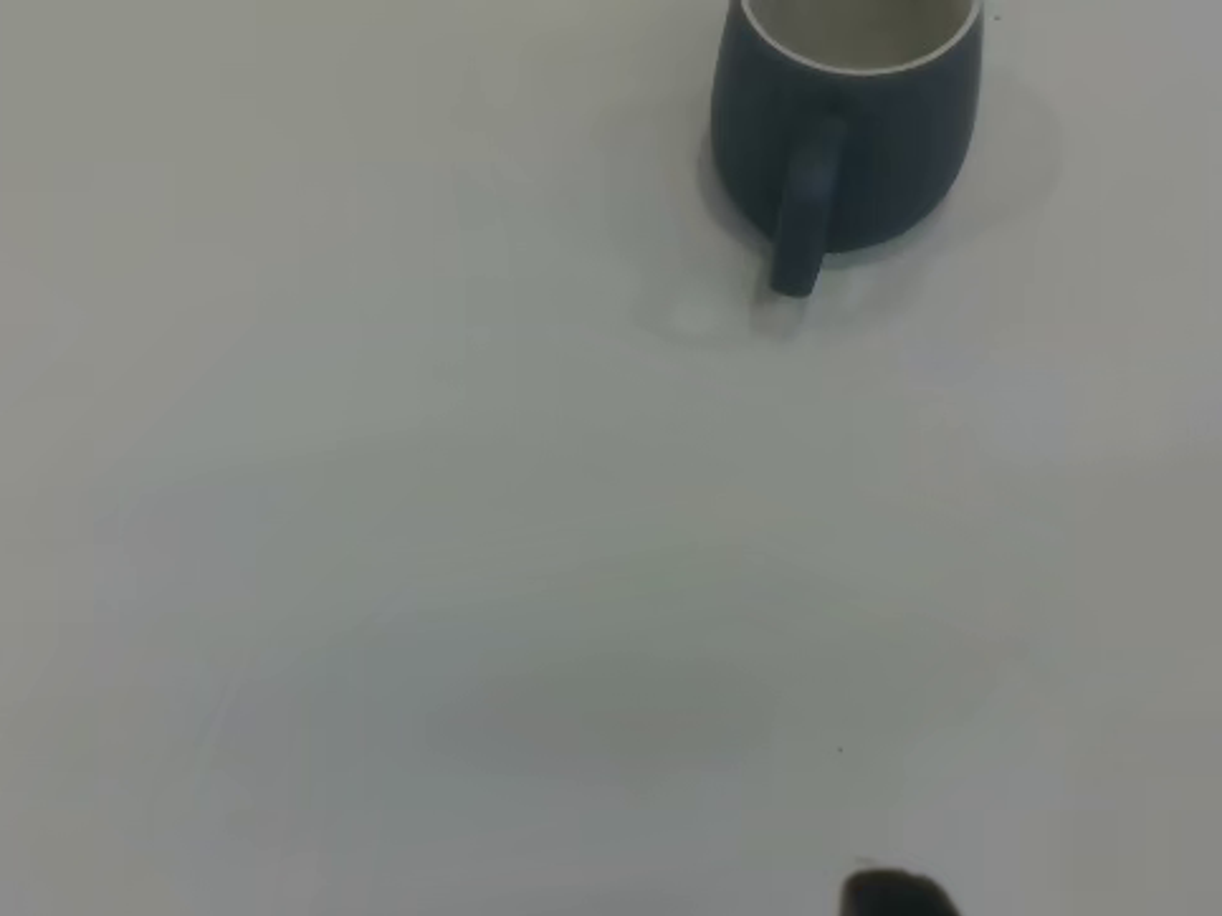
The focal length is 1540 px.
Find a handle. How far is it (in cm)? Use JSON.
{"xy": [818, 153], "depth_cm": 48.7}
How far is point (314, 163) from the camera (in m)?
0.555
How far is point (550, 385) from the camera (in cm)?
51.5
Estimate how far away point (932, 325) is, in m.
0.520
